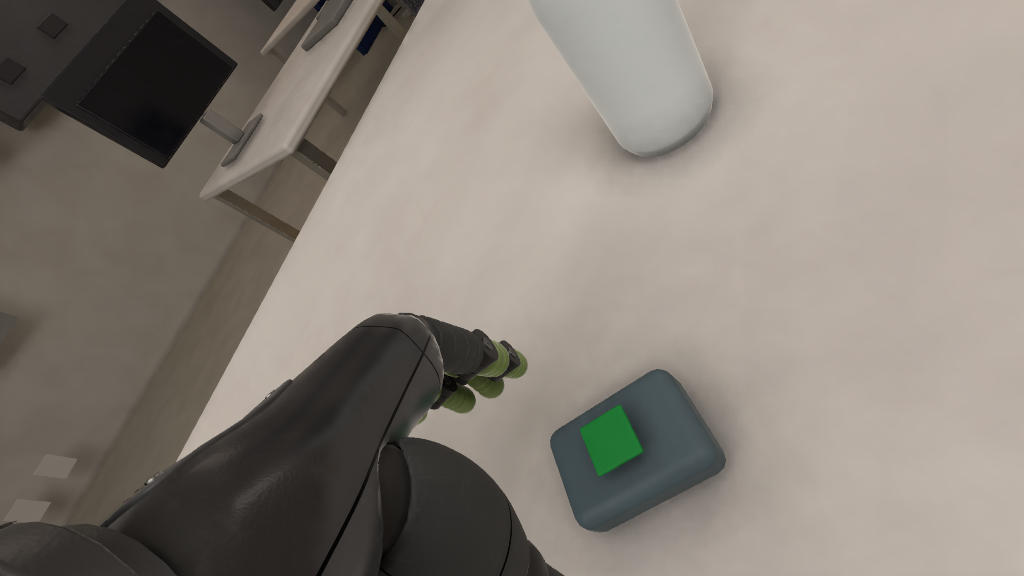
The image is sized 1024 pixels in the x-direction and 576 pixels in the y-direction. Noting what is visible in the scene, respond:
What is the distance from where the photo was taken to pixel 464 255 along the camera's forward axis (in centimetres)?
43.5

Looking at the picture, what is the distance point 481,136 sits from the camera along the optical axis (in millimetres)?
529

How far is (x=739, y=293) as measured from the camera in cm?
24.9

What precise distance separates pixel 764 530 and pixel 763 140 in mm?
229

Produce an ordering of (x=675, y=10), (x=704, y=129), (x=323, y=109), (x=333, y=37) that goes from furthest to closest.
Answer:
(x=323, y=109)
(x=333, y=37)
(x=704, y=129)
(x=675, y=10)

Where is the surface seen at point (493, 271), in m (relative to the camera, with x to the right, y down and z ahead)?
(-0.017, -0.015, 0.395)

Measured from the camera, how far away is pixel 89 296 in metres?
3.544

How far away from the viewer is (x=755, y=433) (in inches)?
8.39

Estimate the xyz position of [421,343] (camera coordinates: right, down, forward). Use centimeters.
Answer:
(-2.6, 1.6, 12.9)

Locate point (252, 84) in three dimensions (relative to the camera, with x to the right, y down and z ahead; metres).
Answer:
(-2.635, -2.066, 4.470)

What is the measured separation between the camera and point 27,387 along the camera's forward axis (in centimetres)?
328.4

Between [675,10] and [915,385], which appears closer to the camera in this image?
[915,385]

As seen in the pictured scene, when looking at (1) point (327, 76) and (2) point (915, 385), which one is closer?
(2) point (915, 385)

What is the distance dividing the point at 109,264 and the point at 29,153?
933 mm

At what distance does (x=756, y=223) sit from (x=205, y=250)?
4928 mm

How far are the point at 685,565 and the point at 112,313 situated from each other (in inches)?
190.08

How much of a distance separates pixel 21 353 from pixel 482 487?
4838 millimetres

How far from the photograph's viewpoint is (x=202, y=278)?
13.502 ft

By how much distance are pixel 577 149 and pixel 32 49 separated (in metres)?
4.587

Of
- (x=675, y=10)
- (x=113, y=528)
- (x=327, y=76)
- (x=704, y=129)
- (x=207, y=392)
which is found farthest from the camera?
(x=207, y=392)

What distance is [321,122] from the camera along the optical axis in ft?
14.411

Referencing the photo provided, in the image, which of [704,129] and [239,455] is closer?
[239,455]

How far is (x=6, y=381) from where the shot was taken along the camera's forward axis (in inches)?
126.30
